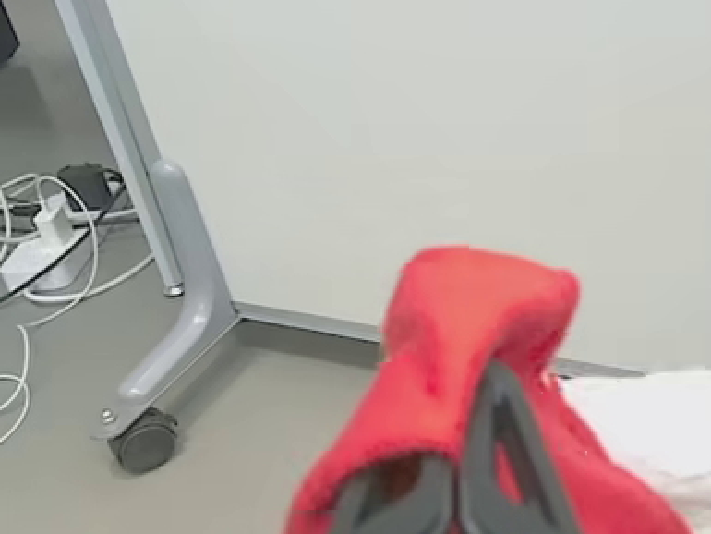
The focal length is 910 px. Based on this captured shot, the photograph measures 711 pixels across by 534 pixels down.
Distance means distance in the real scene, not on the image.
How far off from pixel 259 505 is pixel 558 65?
1.545 ft

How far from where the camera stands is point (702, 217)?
2.099ft

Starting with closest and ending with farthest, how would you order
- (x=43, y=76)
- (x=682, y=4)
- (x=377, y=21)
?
1. (x=682, y=4)
2. (x=377, y=21)
3. (x=43, y=76)

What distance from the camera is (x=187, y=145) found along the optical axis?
0.877 m

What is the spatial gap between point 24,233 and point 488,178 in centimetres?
86.2

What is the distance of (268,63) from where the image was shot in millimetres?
772

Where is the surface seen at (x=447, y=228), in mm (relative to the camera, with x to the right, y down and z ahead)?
(78, -33, 767)

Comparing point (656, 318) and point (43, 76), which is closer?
point (656, 318)

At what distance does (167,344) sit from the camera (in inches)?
36.96

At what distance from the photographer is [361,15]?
700 millimetres

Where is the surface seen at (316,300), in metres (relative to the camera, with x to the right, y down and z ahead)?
(-0.038, 0.034, 0.912)

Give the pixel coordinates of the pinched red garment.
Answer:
(471, 313)

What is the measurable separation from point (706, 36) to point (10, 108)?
1.706 metres

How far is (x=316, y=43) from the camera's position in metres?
0.735

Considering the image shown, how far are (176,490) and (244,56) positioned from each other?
406 millimetres

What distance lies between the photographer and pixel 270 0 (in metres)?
0.735

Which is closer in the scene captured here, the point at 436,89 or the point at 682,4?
the point at 682,4

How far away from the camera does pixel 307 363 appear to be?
0.992 meters
